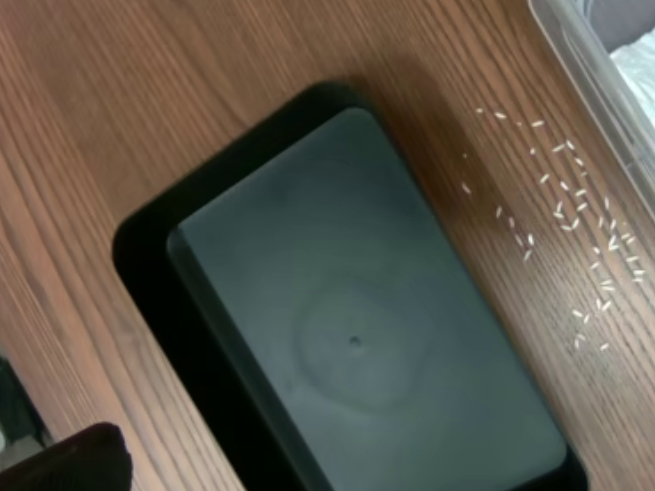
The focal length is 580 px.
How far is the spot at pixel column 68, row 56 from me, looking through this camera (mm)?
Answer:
Depth: 417 mm.
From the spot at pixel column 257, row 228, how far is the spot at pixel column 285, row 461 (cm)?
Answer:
Estimated: 15.5 cm.
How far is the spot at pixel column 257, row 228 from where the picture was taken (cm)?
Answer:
It's about 37.7 cm away.
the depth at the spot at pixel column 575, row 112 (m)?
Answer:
Looks like 0.304 m.
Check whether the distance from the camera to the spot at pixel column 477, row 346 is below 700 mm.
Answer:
yes
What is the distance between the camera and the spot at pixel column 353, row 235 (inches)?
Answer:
Estimated at 14.0 in.
